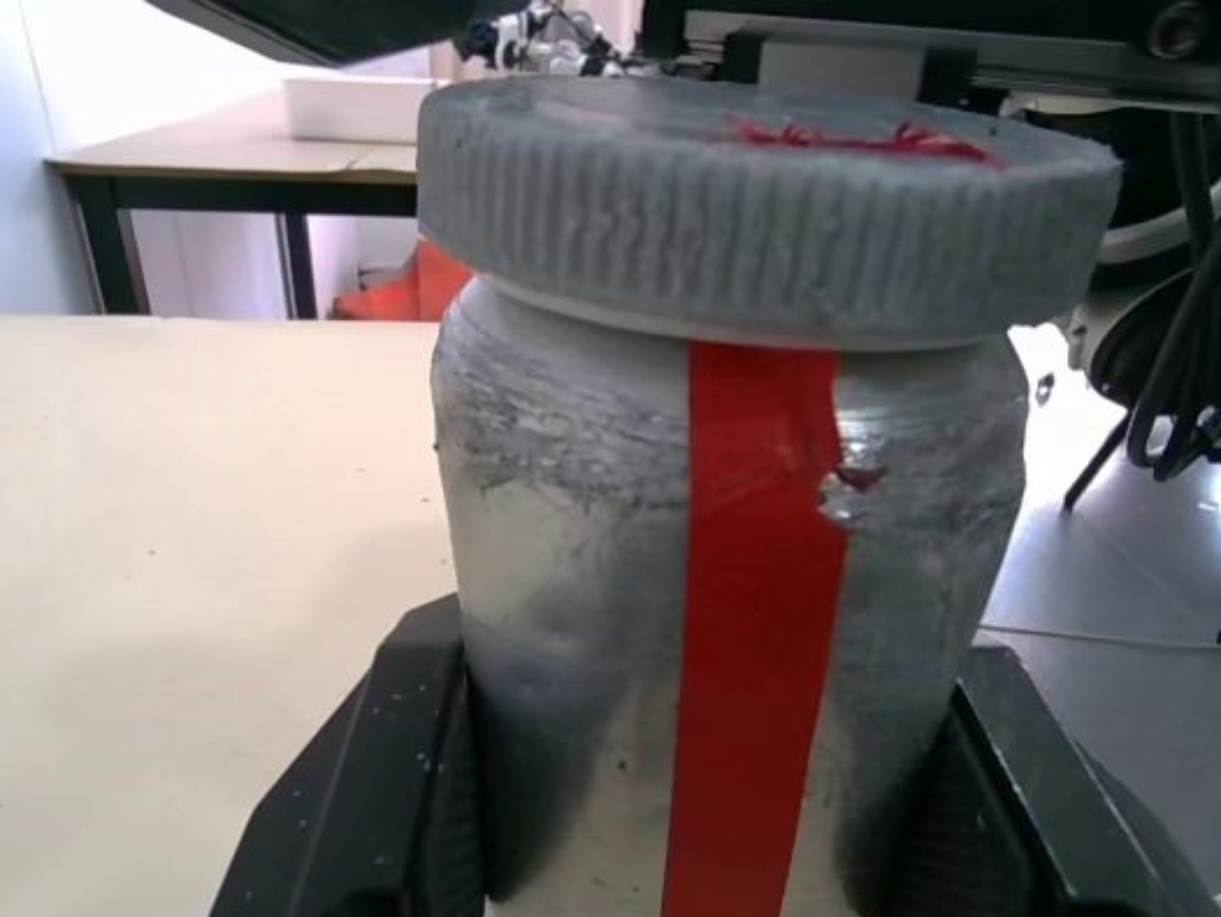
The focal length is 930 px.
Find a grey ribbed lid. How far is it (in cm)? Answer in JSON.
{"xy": [943, 249], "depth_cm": 5.5}
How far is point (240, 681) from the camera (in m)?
0.295
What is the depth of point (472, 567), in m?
0.069
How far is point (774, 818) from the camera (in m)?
0.068
